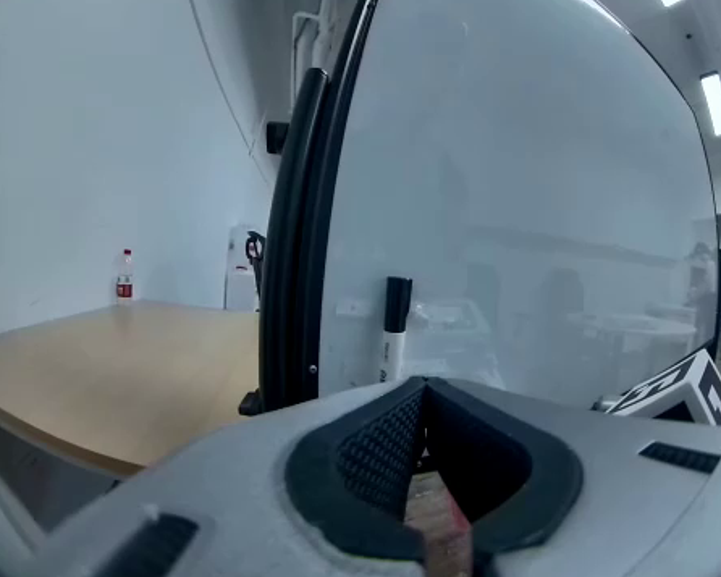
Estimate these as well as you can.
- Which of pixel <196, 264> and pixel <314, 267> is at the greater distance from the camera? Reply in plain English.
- Ranking pixel <196, 264> and pixel <314, 267> by depth, the farther comes out as pixel <196, 264>.
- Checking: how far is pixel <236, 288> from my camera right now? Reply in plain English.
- Relative to the camera, pixel <236, 288> sits at a depth of 243.3 centimeters.
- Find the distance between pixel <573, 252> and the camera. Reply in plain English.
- The distance between the lens and pixel <573, 252> is 17.6 centimeters.
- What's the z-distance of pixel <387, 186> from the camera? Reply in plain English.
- From the viewpoint of this photo, pixel <387, 186> is 17.3 centimeters away.
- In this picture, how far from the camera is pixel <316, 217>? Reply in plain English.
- Pixel <316, 217> has a depth from the camera of 16.9 centimeters.
